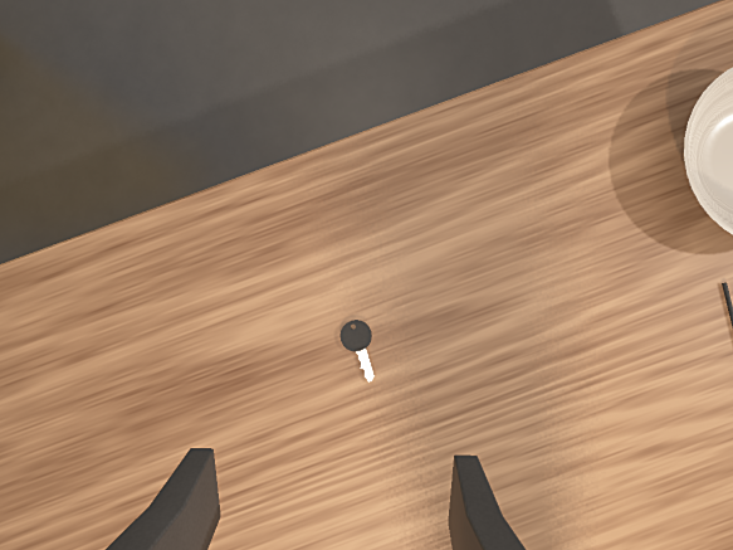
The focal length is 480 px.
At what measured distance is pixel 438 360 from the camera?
15.02 inches

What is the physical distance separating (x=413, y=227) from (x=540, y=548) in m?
0.272

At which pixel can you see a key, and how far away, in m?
(358, 344), 0.380 m

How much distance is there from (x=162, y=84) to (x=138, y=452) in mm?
924

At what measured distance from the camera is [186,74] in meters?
1.066

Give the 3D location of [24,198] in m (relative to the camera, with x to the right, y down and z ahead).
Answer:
(-0.756, -0.170, 1.068)

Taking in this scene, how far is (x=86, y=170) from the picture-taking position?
106.6cm

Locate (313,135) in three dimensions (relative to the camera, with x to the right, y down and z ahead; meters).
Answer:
(-0.116, -0.308, 1.056)

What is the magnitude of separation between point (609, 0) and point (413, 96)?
19.04 inches

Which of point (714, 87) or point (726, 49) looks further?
point (726, 49)

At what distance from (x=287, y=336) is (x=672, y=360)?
1.006 ft

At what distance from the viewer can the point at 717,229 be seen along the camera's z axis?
1.242 ft

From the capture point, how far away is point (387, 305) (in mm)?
384

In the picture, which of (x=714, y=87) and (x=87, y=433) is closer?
(x=714, y=87)

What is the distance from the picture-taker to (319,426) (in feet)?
1.256

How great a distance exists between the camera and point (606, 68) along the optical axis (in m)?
0.384

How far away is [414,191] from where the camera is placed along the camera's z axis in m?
0.385
